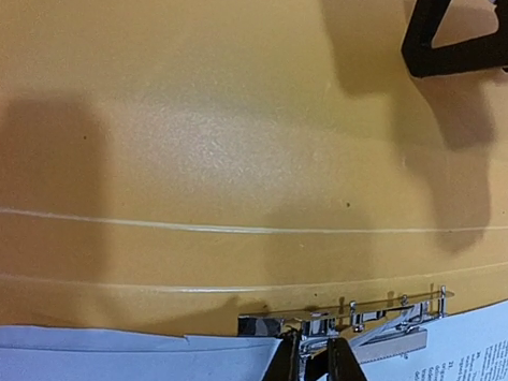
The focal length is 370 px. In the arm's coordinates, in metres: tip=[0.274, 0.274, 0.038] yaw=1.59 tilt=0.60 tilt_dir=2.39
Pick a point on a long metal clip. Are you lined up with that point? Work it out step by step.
Long metal clip: pixel (338, 322)
Where the gripper would land if lowered straight down: (277, 319)
Offset right in the image ≈ 0.023 m
Offset up in the image ≈ -0.005 m
Image right, in the arm's axes = (cos(yaw), sin(yaw)) = (cos(1.59), sin(1.59)) = (-0.019, 1.000)
Image up, in the arm's axes = (-sin(yaw), cos(yaw)) = (-1.000, -0.019)
Move = offset right × image right + offset up × image up = 0.023 × (-0.019, 1.000) + (-0.005) × (-1.000, -0.019) = (0.005, 0.023) m
Target = tip + move = (0.274, 0.274) + (0.005, 0.023) = (0.279, 0.297) m
Length of the move = √(0.005² + 0.023²) = 0.024 m
Lined up (within 0.02 m)? 0.024 ≥ 0.02, so no
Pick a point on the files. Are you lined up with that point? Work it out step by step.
Files: pixel (124, 375)
Where the gripper would land if lowered straight down: (277, 319)
Offset right in the image ≈ -0.054 m
Offset up in the image ≈ -0.014 m
Image right, in the arm's axes = (cos(yaw), sin(yaw)) = (cos(1.59), sin(1.59)) = (-0.019, 1.000)
Image up, in the arm's axes = (-sin(yaw), cos(yaw)) = (-1.000, -0.019)
Move = offset right × image right + offset up × image up = -0.054 × (-0.019, 1.000) + (-0.014) × (-1.000, -0.019) = (0.015, -0.054) m
Target = tip + move = (0.274, 0.274) + (0.015, -0.054) = (0.289, 0.220) m
Length of the move = √(0.015² + (-0.054)²) = 0.056 m
Lined up (within 0.02 m)? 0.056 ≥ 0.02, so no
